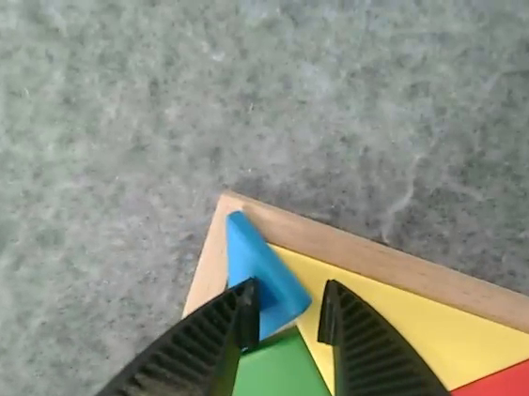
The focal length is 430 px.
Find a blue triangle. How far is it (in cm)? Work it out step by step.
Position in the image: (251, 258)
Opposite edges: (226, 227), (288, 322)
Size in the image = sqrt((288 - 226)^2 + (322 - 227)^2) = 113 px
Actual size ≈ 3.5 cm
Depth = focal length * actual size / size in the image = 430 * 3.5 / 113 = 13.3 cm
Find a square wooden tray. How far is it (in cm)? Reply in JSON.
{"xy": [316, 239], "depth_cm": 13.4}
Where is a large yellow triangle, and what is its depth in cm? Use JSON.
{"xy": [464, 346], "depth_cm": 13.4}
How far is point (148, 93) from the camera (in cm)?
14.0
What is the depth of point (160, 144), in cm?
14.2
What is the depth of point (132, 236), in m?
0.15
